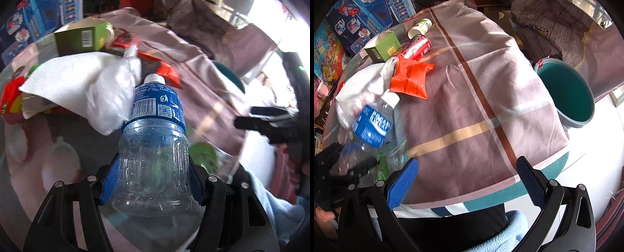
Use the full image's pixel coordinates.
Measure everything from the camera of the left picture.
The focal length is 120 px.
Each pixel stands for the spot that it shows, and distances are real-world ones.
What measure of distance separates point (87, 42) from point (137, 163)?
0.693 feet

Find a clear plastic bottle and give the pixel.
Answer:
(155, 155)

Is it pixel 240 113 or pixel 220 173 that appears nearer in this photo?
pixel 220 173

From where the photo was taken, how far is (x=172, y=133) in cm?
9.6

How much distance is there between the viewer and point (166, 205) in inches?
2.91

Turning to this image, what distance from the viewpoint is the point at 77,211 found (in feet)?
0.311

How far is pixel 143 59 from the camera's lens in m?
0.161

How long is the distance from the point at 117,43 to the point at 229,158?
0.276 meters

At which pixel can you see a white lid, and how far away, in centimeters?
[61,161], 11.2 centimeters

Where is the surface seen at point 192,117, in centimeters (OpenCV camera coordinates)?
(6.6, -1.4, 18.6)

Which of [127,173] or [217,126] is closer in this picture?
[127,173]

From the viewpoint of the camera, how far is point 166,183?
0.081 meters

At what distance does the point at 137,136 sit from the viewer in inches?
3.79

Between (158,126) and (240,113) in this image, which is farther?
(240,113)

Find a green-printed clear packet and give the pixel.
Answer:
(203, 155)

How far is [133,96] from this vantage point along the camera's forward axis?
4.34 inches

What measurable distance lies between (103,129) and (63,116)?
116mm

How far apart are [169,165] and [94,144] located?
10.0 centimetres

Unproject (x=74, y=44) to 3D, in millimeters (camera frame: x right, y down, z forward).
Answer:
(-140, -148, 146)

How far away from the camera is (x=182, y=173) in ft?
0.287
